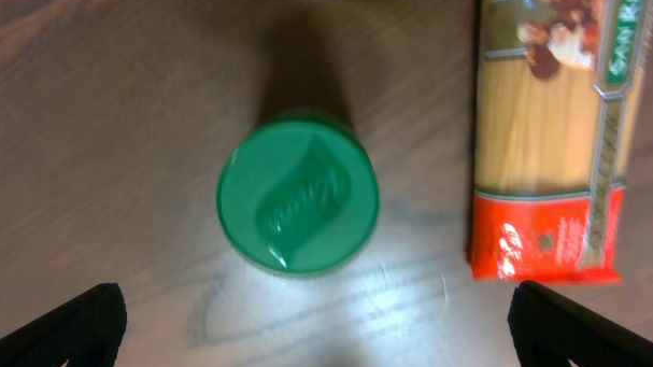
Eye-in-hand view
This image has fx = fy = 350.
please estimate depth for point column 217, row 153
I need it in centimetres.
Approximately 21.6 centimeters.
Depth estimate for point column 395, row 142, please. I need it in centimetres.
Approximately 21.5 centimeters.
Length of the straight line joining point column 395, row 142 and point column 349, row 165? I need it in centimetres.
Approximately 9.2 centimeters.
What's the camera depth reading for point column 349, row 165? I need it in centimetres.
Approximately 13.2 centimeters.
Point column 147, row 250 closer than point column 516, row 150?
No.
